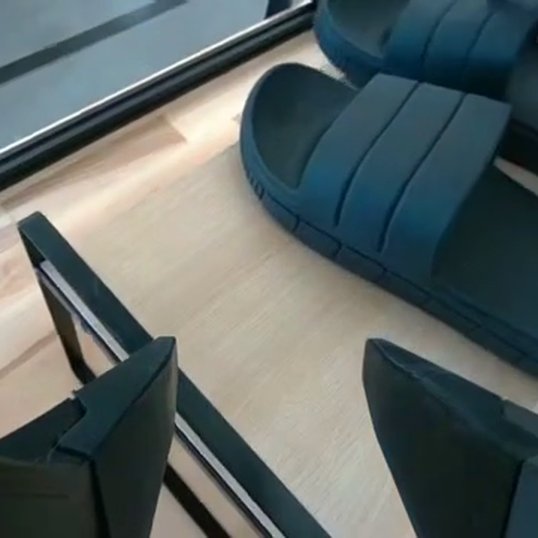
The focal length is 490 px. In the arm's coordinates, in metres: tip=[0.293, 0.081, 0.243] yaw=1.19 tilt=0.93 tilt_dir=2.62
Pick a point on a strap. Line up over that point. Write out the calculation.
Strap: pixel (458, 39)
Where the gripper would land: (223, 433)
Error right in the picture ≈ 0.121 m
Error up in the picture ≈ 0.204 m
Picture right, in the arm's axes = (cos(yaw), sin(yaw)) = (cos(1.19), sin(1.19)) = (0.372, 0.928)
Picture up, in the arm's axes = (-sin(yaw), cos(yaw)) = (-0.928, 0.372)
Move = error right × picture right + error up × picture up = 0.121 × (0.372, 0.928) + 0.204 × (-0.928, 0.372) = (-0.144, 0.188) m
New position = tip + move = (0.293, 0.081) + (-0.144, 0.188) = (0.149, 0.269) m
Length of the move = √((-0.144)² + 0.188²) = 0.237 m
Lined up before moving (within 0.02 m)? 0.237 ≥ 0.02, so no
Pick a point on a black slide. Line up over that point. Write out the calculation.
Black slide: pixel (375, 177)
Where the gripper would land: (223, 433)
Error right in the picture ≈ 0.060 m
Error up in the picture ≈ 0.101 m
Picture right, in the arm's axes = (cos(yaw), sin(yaw)) = (cos(1.19), sin(1.19)) = (0.372, 0.928)
Picture up, in the arm's axes = (-sin(yaw), cos(yaw)) = (-0.928, 0.372)
Move = error right × picture right + error up × picture up = 0.060 × (0.372, 0.928) + 0.101 × (-0.928, 0.372) = (-0.071, 0.093) m
New position = tip + move = (0.293, 0.081) + (-0.071, 0.093) = (0.222, 0.174) m
Length of the move = √((-0.071)² + 0.093²) = 0.117 m
Lined up before moving (within 0.02 m)? 0.117 ≥ 0.02, so no
